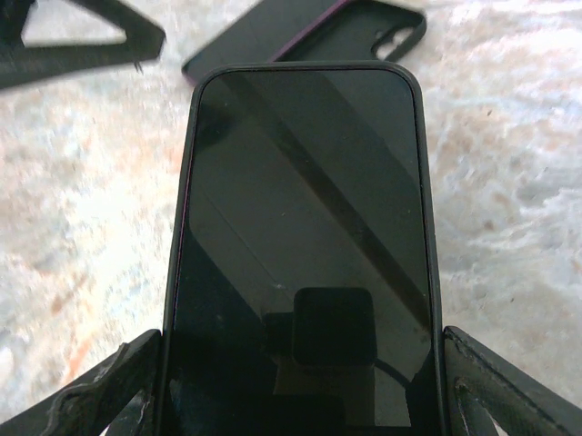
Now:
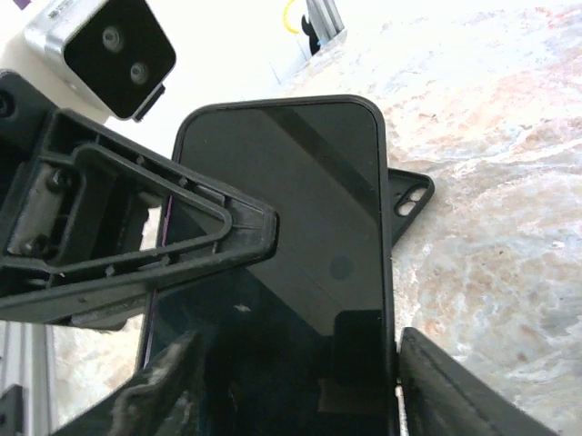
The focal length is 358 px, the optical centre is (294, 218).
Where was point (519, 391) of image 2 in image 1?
[478, 258]
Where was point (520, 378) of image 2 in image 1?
[482, 246]
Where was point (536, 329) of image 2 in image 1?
[511, 198]
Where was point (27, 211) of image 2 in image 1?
out of view
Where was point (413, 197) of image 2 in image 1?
[397, 37]
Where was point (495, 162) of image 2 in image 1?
[504, 10]
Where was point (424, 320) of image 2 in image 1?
hidden
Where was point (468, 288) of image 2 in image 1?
[444, 148]
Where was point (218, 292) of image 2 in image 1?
moved
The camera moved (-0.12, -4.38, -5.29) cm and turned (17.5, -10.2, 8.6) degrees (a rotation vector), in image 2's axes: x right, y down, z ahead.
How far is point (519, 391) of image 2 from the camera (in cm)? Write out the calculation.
In image 1: (478, 258)
Lens distortion: small
Without the rotation = (478, 258) rotated by (-17.5, 10.2, -8.6) degrees = (602, 349)
Shift in x = 602 - 519 = 83 px
Pixels from centre = 602 - 294 = 308 px
Depth = (focal length × move right - pixels from centre × move ahead) / shift = (358 × (-0.12) - 308 × (-5.29)) / 83 = (-42.96 - (-1629.32)) / 83 = 1586.36 / 83 = 19.1 cm
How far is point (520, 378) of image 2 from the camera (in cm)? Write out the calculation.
In image 1: (482, 246)
Lens distortion: small
Without the rotation = (482, 246) rotated by (-17.5, 10.2, -8.6) degrees = (601, 333)
Shift in x = 601 - 520 = 81 px
Pixels from centre = 601 - 294 = 307 px
Depth = (focal length × move right - pixels from centre × move ahead) / shift = (358 × (-0.12) - 307 × (-5.29)) / 81 = (-42.96 - (-1624.03)) / 81 = 1581.07 / 81 = 19.5 cm
